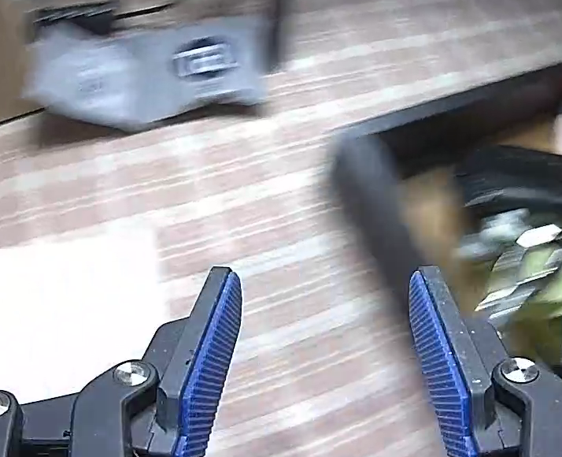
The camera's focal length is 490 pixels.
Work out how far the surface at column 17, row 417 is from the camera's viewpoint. 6.8 cm
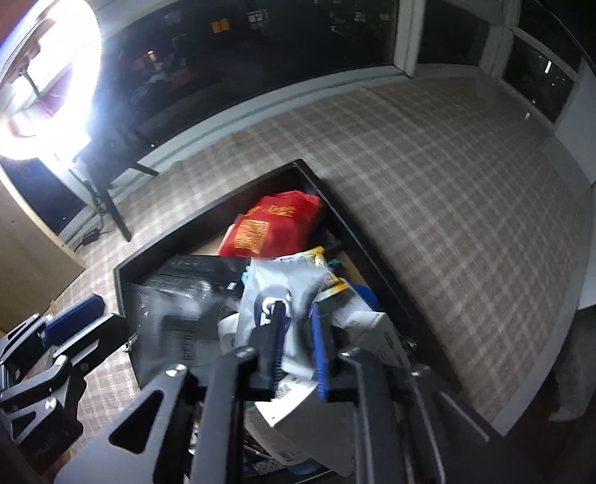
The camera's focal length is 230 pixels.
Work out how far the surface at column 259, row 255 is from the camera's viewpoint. 23.0 cm
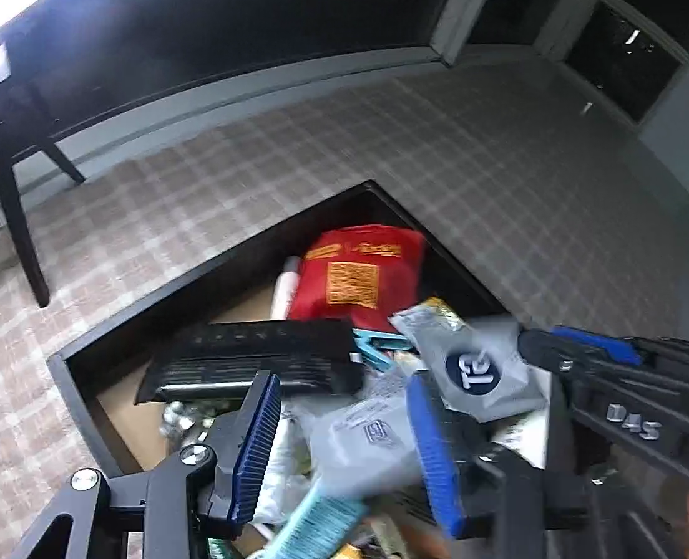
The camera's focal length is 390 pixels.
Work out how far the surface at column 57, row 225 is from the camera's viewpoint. 29.1 cm
